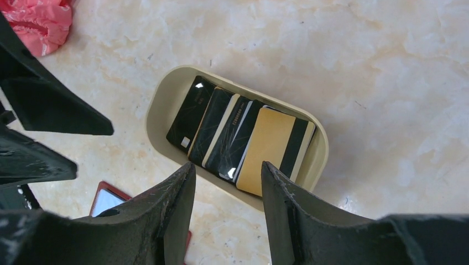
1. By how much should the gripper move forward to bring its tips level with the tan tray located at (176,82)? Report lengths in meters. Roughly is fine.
0.14 m
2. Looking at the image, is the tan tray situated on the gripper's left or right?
left
